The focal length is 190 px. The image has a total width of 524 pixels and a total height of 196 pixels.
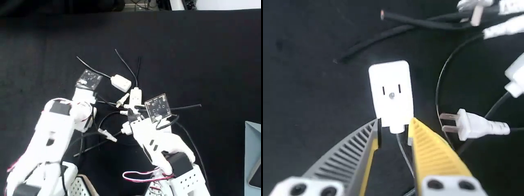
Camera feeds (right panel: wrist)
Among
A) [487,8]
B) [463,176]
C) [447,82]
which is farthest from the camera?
[447,82]

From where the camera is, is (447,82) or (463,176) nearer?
(463,176)

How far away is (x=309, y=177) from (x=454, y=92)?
0.12 meters

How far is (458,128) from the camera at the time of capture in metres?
0.15

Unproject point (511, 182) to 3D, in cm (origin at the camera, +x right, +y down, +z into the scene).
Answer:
(11.3, 8.0, 17.0)

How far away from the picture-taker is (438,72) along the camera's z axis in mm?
156

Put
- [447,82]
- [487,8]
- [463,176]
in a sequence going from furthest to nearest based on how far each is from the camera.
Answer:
1. [447,82]
2. [487,8]
3. [463,176]

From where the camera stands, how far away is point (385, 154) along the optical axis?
172 millimetres

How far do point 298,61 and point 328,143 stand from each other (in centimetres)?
7.8

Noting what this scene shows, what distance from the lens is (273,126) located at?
174mm

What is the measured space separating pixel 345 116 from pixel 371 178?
6.4cm

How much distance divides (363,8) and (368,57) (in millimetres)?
39

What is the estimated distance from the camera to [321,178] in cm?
7.9

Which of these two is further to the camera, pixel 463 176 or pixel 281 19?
pixel 281 19

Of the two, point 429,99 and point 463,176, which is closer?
point 463,176

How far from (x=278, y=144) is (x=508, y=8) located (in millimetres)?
221

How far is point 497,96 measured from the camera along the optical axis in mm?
156

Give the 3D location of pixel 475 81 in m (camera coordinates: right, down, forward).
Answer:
(0.072, -0.012, 0.156)

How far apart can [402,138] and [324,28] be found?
0.12 meters

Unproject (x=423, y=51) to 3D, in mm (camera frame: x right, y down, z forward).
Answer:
(29, -36, 155)

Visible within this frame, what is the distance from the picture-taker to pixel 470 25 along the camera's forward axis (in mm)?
146

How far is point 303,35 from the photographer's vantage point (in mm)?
159

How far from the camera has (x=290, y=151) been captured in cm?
17.8
